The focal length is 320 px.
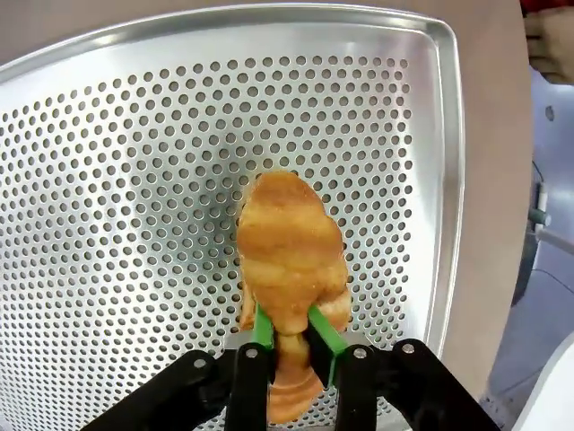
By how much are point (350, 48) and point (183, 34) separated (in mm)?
82

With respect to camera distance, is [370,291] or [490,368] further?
[490,368]

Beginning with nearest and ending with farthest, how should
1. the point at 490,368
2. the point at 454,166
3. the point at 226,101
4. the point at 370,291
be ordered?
the point at 226,101 → the point at 454,166 → the point at 370,291 → the point at 490,368

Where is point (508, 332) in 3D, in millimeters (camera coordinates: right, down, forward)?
(1293, 646, 1505)

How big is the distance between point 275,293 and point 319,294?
0.019 metres

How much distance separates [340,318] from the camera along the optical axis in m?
0.139

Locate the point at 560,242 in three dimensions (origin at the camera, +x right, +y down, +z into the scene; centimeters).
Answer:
(128.9, 9.9, 114.2)

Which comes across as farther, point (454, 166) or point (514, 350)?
point (514, 350)

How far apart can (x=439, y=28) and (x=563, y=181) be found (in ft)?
6.130

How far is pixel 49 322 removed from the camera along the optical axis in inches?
6.15

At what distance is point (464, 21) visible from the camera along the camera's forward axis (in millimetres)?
151

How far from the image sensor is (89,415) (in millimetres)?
180

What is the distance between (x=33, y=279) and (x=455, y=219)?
0.254 m

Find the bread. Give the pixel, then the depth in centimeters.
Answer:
(287, 243), 12.4 centimeters

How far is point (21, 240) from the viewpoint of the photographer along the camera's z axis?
14.0 centimetres

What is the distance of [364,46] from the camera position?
0.146m

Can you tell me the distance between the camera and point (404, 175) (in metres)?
0.171

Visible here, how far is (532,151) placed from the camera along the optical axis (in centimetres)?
18.4
